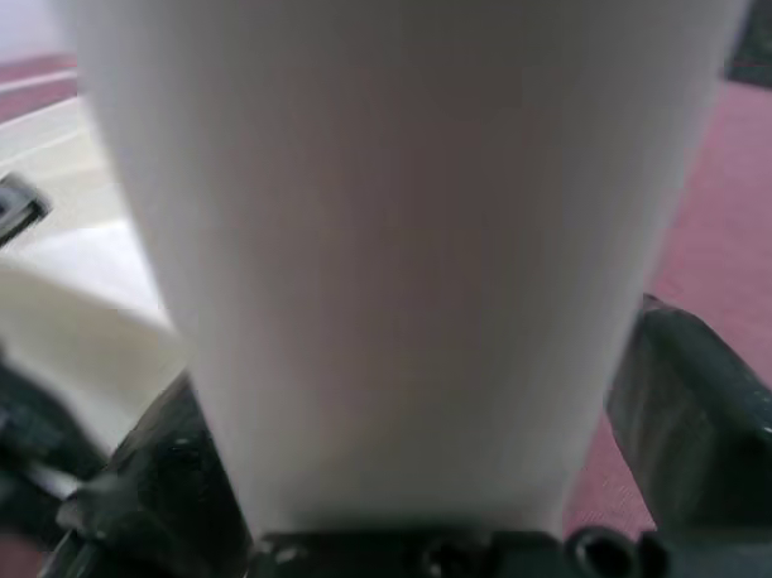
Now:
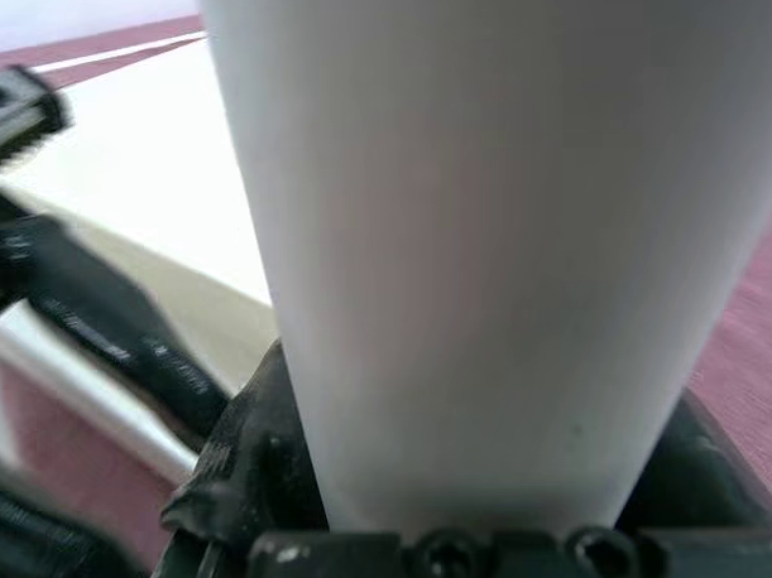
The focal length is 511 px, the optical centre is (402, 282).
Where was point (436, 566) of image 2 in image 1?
on the gripper
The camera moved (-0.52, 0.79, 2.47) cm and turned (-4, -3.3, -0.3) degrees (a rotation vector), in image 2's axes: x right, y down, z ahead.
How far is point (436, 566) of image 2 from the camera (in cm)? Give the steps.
Match in image 1: it moves with the camera, so can't triangulate
Estimated depth ≈ 5.8 cm
